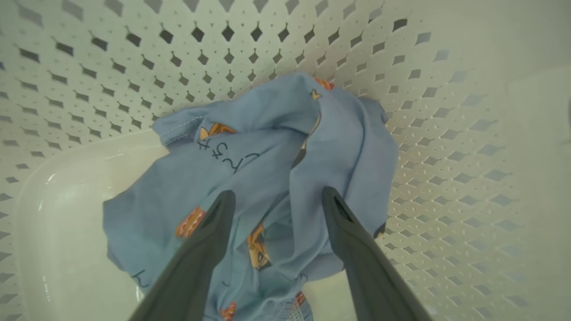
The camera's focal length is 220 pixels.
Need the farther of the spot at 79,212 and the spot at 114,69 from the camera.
the spot at 79,212
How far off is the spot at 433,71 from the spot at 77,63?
17.1 cm
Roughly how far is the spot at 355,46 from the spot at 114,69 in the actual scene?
12.4 cm
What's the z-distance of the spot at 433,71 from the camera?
10.7 cm
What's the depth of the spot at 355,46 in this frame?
11.3 cm
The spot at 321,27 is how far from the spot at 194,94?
8.5 cm
